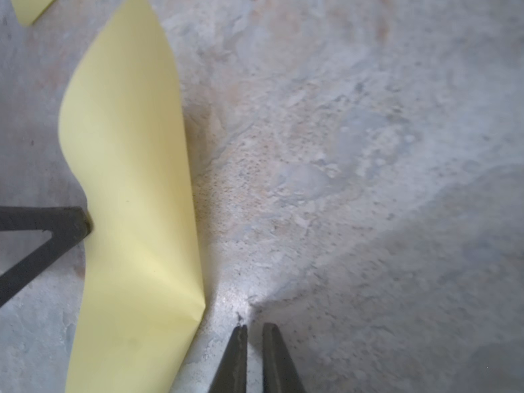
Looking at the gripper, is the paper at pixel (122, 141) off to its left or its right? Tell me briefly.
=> Going by the photo, left.
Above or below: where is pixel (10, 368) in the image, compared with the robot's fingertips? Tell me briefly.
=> In the image, pixel (10, 368) is below the robot's fingertips.
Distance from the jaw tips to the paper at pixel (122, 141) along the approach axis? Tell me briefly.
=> 2.4 centimeters or so.
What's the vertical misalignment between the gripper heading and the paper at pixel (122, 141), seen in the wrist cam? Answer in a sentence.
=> That's 7.0 centimeters up, gripper frame.
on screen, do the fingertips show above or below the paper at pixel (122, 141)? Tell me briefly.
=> The fingertips appear below the paper at pixel (122, 141) in the photo.
